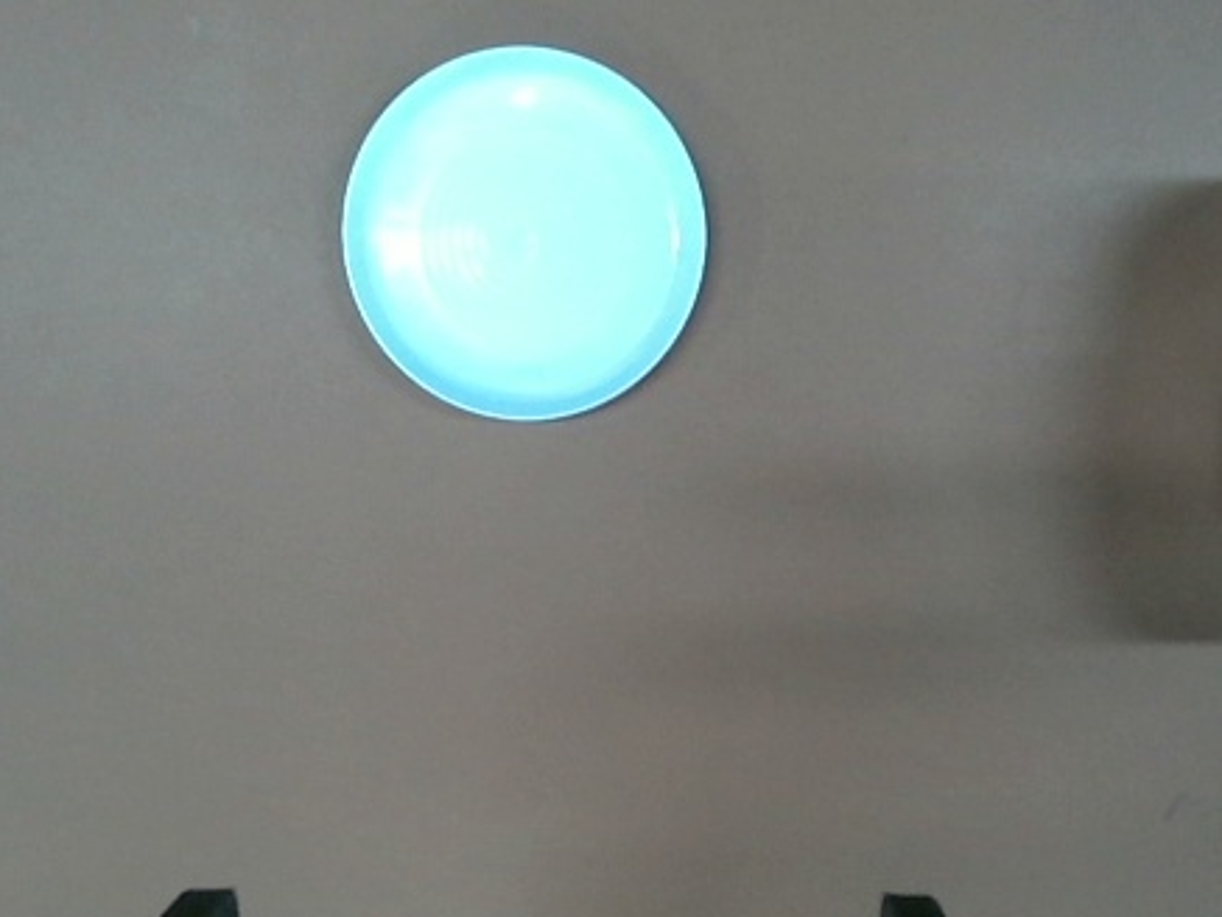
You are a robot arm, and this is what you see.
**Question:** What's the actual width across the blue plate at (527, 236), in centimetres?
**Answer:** 18.7 centimetres

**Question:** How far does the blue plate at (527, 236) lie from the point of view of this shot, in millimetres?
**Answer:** 564 millimetres

